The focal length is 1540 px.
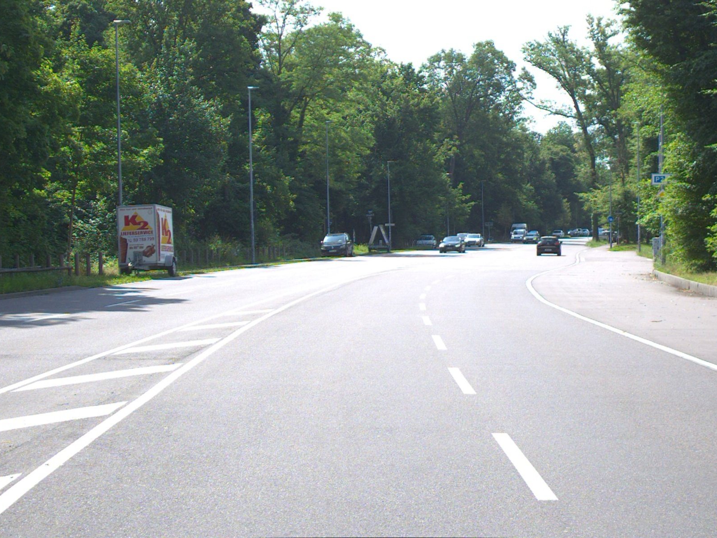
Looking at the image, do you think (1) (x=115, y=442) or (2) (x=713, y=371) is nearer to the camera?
(1) (x=115, y=442)

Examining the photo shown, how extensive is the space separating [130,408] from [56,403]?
2.74ft

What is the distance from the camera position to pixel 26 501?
8.79 meters

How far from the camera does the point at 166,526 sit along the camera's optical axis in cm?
813

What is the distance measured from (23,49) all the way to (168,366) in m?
23.9

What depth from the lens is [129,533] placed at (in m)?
7.92

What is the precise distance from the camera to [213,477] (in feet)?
31.6

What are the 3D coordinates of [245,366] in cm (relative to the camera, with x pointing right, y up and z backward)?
(-131, -112, -1786)

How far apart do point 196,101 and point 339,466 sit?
64898 millimetres

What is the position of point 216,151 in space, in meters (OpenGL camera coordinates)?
(-6.94, 5.70, -74.94)

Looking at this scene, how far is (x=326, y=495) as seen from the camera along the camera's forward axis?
9.03 meters

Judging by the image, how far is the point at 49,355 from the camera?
1912cm

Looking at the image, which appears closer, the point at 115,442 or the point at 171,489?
the point at 171,489

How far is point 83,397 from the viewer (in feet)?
47.1

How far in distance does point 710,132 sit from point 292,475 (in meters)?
42.7

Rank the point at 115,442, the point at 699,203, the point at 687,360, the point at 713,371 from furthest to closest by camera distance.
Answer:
the point at 699,203
the point at 687,360
the point at 713,371
the point at 115,442

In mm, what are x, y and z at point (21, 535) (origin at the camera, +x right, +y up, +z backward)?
(-1710, -1340, -7809)

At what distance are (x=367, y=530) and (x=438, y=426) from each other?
4544mm

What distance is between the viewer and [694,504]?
29.3 feet

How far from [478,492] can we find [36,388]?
23.2 ft

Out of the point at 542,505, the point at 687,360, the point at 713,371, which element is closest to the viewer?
the point at 542,505

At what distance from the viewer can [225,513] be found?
848 centimetres

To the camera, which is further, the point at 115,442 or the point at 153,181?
the point at 153,181
